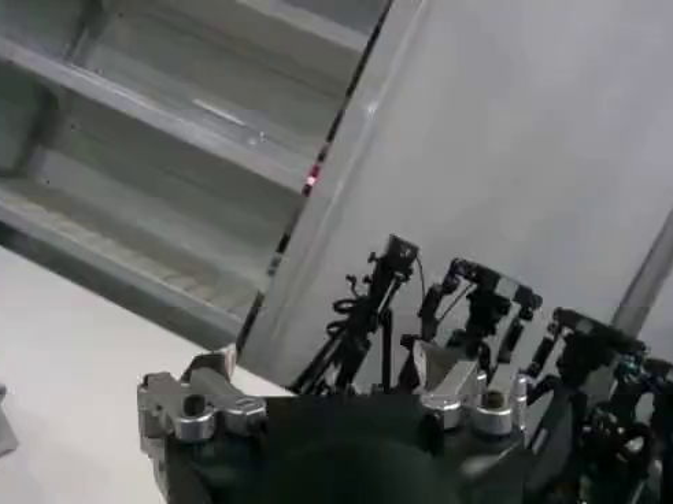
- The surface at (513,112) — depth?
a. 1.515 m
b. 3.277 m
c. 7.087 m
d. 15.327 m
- a
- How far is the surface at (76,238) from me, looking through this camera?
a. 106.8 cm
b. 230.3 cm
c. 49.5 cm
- a
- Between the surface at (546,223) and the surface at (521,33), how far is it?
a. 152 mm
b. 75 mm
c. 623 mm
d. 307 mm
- c
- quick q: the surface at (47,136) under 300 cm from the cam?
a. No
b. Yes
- b
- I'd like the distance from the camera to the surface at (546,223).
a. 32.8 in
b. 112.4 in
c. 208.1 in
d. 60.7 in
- d
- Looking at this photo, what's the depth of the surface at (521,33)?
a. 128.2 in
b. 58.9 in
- b
